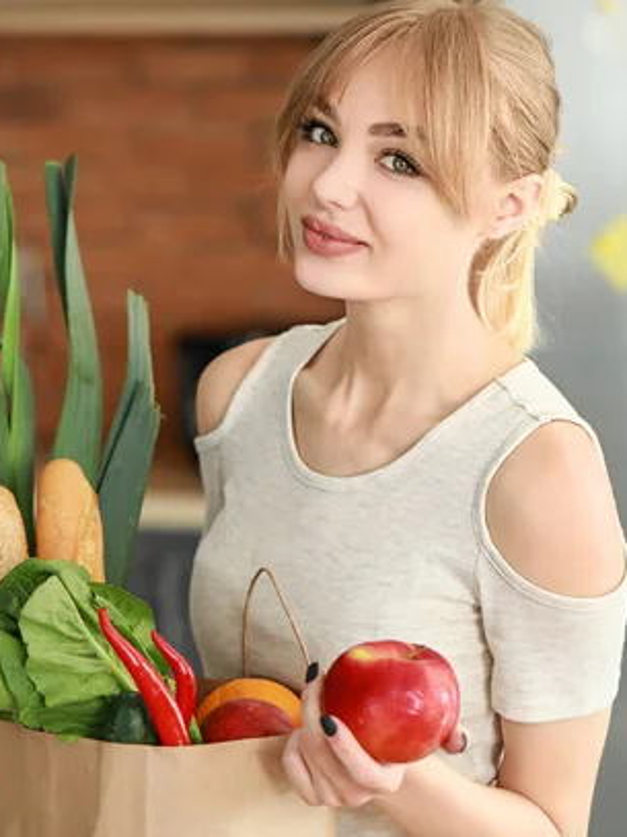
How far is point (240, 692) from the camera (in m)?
1.892
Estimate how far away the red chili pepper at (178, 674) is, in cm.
184.8
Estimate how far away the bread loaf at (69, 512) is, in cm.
199.2
